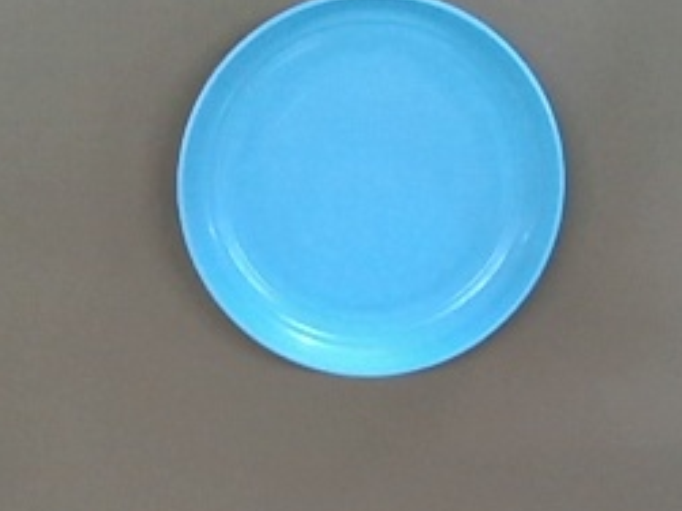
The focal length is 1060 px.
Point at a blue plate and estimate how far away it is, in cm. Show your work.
Position in the image: (370, 178)
Edges: (177, 182), (563, 182)
Apparent span = 563 − 177 = 386 px
Physical span ≈ 20.0 cm
Distance from the camera = focal length × physical span / apparent span = 1060 × 20.0 / 386 = 54.9 cm
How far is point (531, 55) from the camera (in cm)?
54.4
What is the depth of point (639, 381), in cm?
58.9
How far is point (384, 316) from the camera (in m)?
0.575
